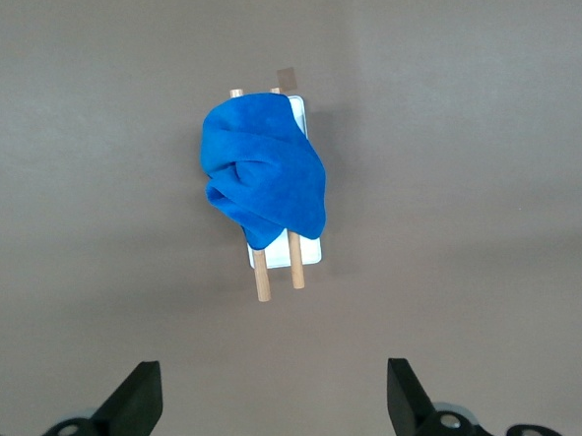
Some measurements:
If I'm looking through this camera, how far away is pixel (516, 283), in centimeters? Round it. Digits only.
57

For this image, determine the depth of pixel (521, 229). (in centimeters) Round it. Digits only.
55

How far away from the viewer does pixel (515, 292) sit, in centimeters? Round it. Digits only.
57

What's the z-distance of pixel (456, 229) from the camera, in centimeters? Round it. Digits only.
56

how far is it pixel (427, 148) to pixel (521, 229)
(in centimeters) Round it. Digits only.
19

